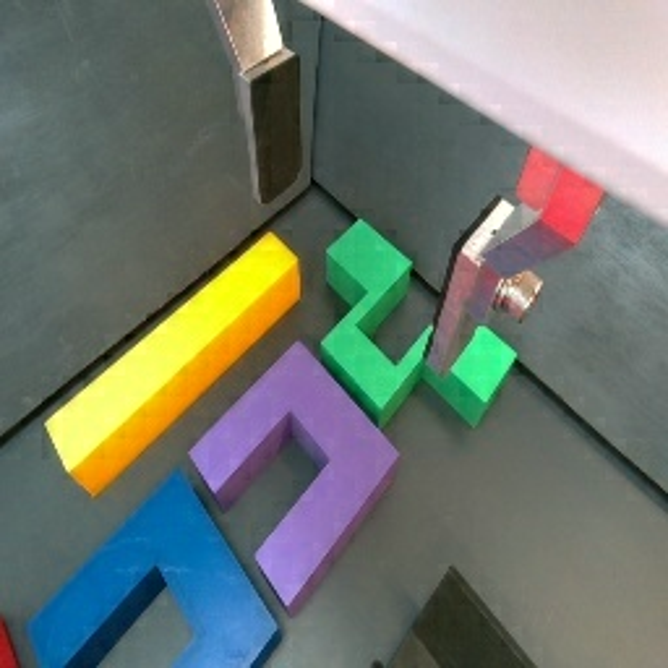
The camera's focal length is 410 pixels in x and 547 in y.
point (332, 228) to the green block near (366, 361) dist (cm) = 15
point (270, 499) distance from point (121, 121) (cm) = 25
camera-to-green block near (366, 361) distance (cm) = 30
